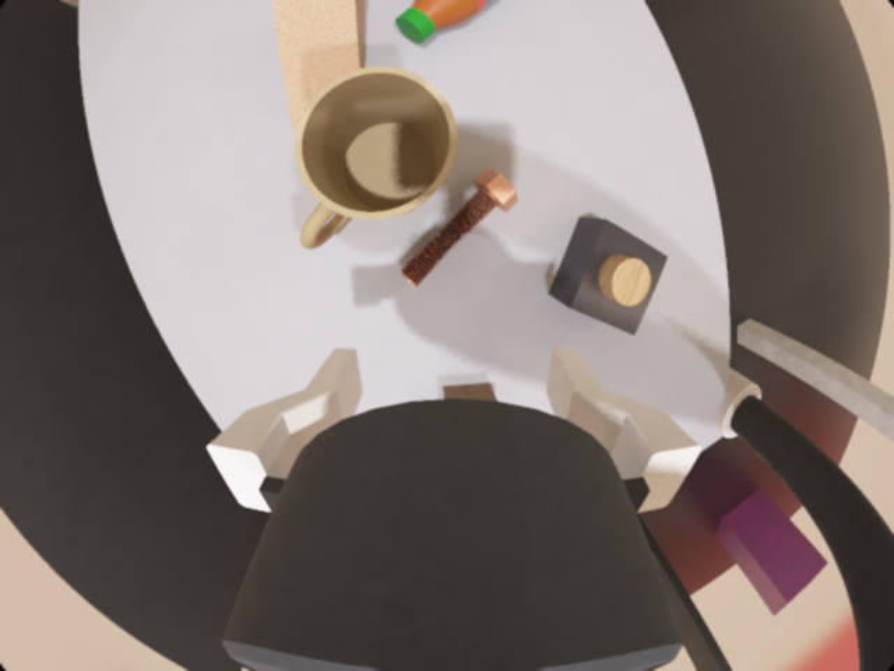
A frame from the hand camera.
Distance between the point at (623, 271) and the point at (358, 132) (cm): 22.2
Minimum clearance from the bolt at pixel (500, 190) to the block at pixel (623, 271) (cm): 6.0
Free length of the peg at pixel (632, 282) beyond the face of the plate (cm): 2.0
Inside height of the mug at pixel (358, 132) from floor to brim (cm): 10.2
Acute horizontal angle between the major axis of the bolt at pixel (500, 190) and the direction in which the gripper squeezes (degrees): 45
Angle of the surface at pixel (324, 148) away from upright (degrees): 0
